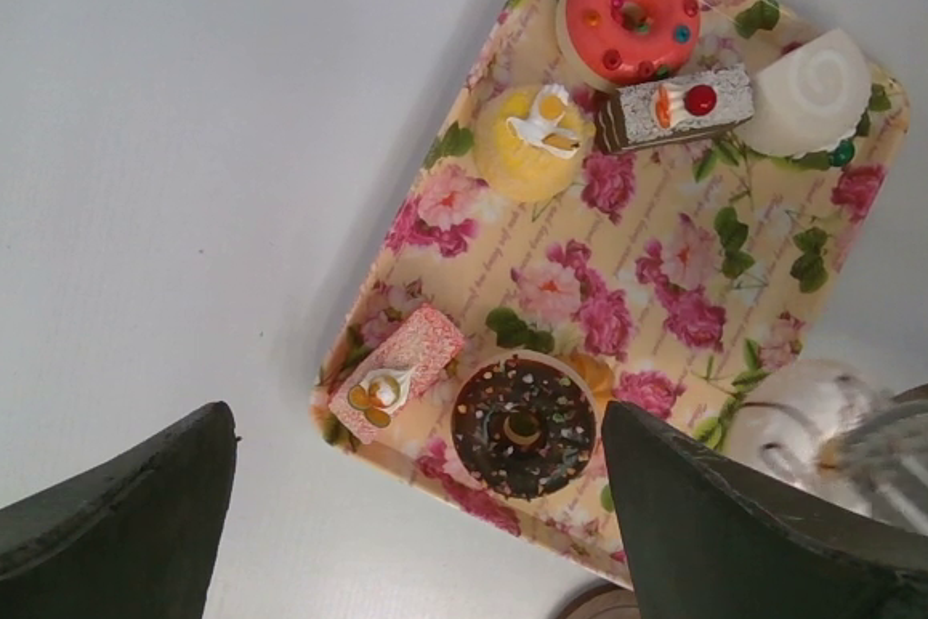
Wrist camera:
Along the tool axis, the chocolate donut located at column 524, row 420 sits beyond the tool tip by 3.4 in.
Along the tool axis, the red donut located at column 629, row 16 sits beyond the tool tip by 9.2 in.
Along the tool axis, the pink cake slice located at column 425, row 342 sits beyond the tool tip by 4.4 in.
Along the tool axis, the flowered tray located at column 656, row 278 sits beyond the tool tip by 6.5 in.
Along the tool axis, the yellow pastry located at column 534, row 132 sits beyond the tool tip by 7.3 in.
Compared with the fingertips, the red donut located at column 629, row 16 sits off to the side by 3.8 in right.
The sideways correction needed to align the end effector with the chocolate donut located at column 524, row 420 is 1.8 in right.
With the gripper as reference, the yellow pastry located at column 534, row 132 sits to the right.
